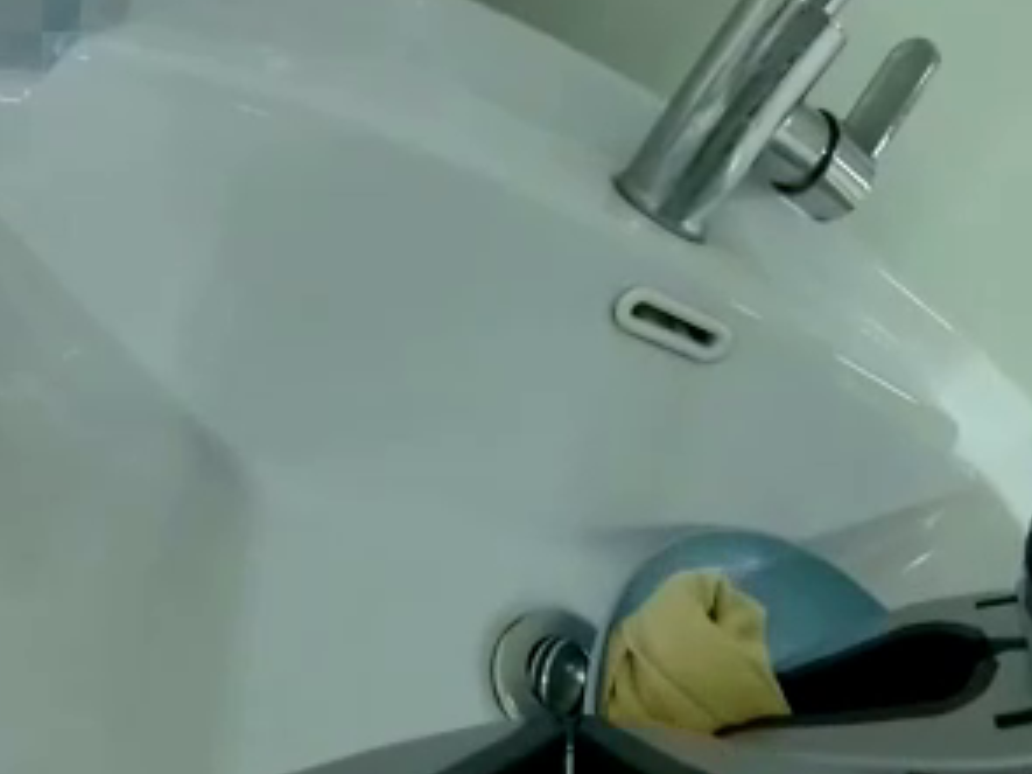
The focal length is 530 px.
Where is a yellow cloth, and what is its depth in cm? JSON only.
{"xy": [687, 663], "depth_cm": 16.9}
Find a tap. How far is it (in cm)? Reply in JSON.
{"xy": [743, 113], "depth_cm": 18.3}
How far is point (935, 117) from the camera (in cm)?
31.9
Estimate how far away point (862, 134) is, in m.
0.21
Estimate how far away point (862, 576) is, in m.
0.32
